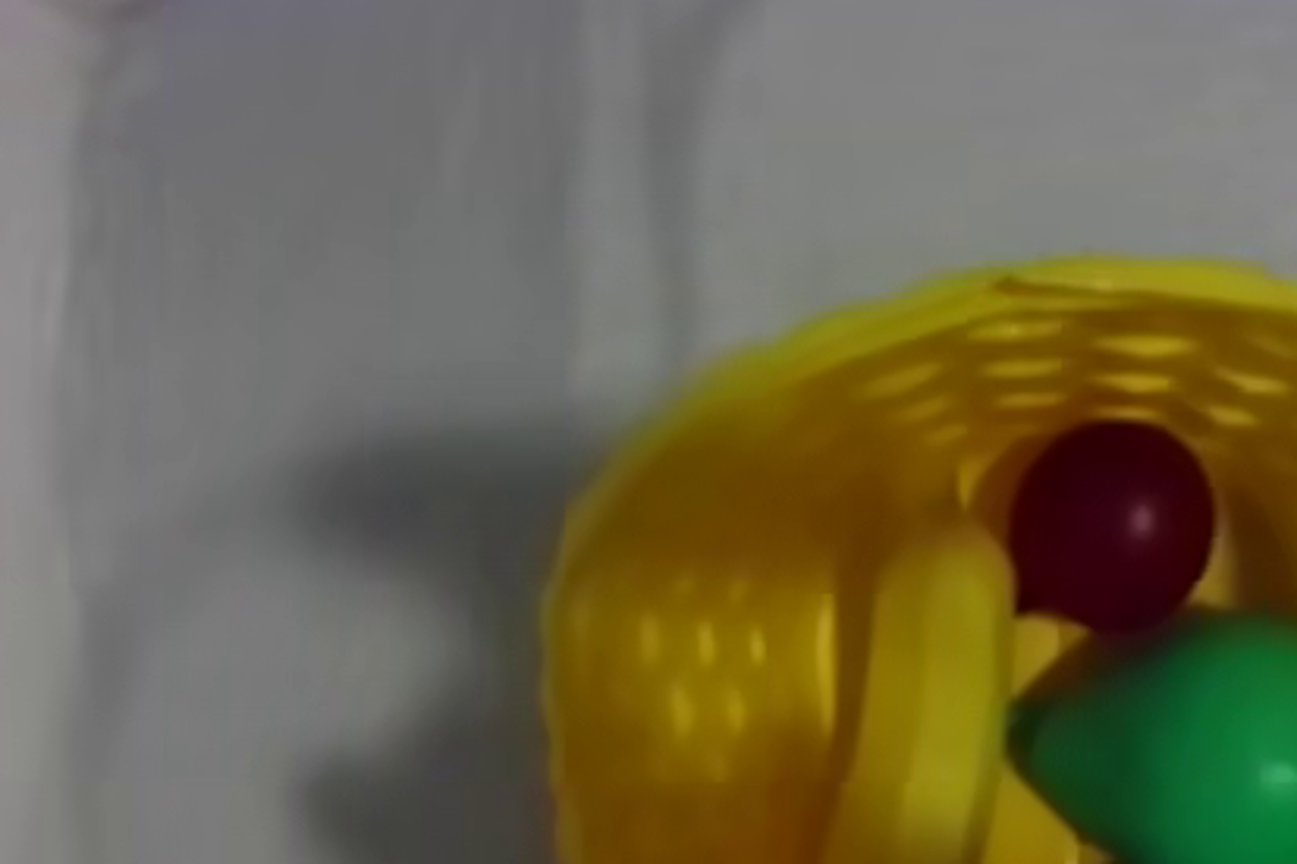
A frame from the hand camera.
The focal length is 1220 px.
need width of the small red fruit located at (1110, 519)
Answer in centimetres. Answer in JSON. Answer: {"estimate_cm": 4.9}
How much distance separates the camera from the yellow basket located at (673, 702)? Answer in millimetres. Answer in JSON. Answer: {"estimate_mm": 263}
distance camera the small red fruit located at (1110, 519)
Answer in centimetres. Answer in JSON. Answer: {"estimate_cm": 27.8}
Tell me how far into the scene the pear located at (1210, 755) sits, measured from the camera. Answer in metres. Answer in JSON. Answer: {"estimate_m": 0.255}
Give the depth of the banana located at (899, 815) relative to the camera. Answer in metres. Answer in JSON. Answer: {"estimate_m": 0.266}
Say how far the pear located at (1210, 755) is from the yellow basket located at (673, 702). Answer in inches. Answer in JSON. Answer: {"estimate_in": 4.7}
